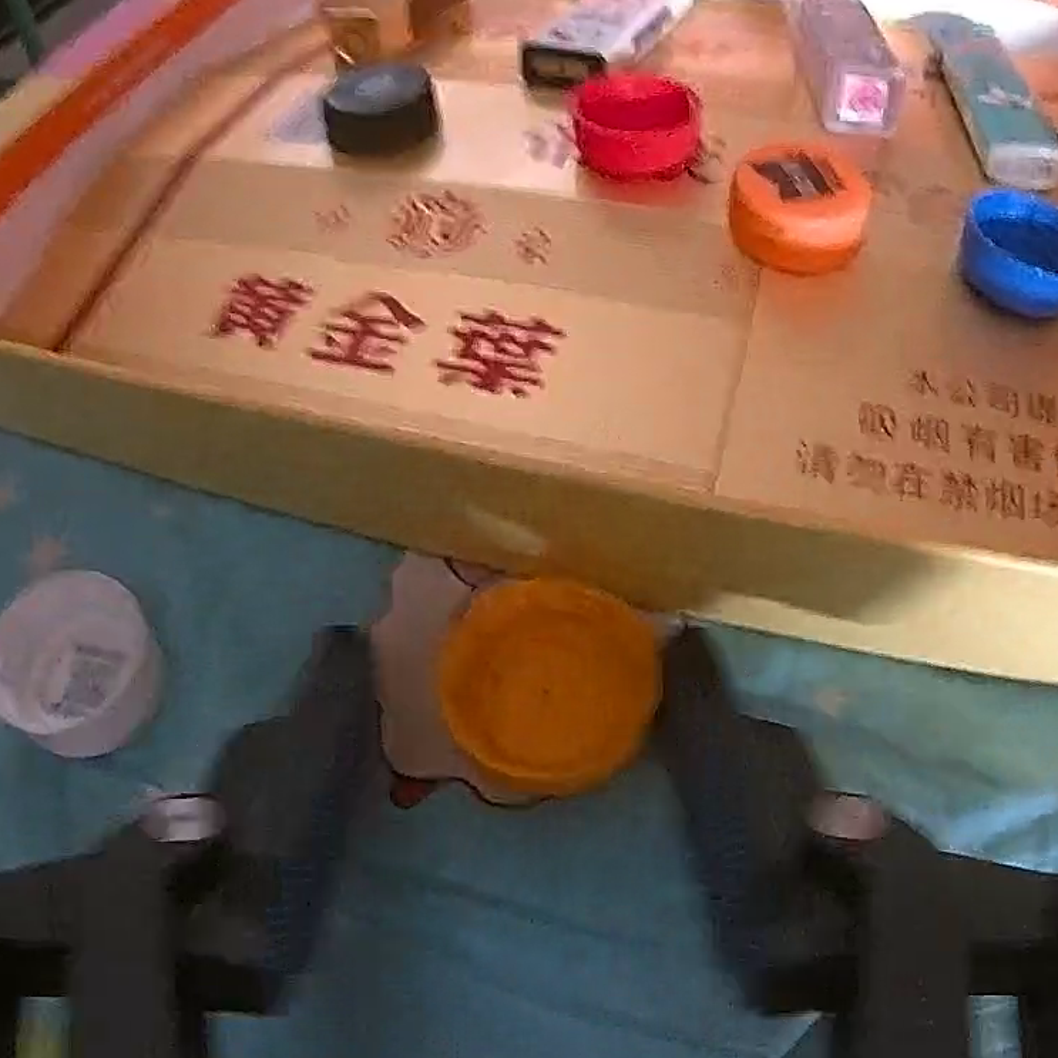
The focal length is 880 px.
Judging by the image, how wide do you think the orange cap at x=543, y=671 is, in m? around 0.031 metres
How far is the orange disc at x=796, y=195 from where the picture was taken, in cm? around 16.8 centimetres
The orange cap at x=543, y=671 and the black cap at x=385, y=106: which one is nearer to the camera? the orange cap
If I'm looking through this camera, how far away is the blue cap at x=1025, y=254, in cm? around 16.4 centimetres
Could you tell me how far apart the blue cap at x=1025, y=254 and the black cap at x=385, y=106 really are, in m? around 0.152 metres
